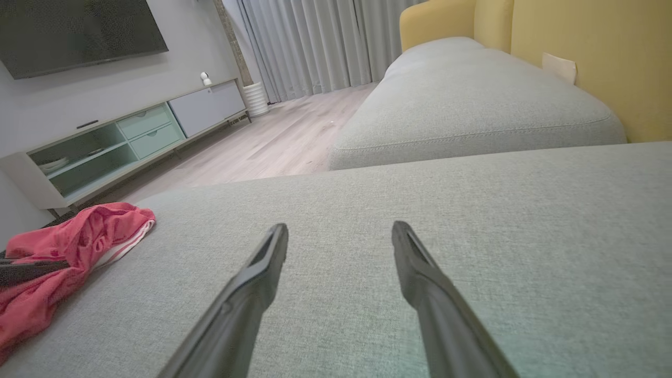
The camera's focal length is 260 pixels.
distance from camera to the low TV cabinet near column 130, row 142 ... 1.8 m
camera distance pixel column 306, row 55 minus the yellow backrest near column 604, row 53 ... 3.0 m
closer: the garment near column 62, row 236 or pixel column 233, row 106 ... the garment near column 62, row 236
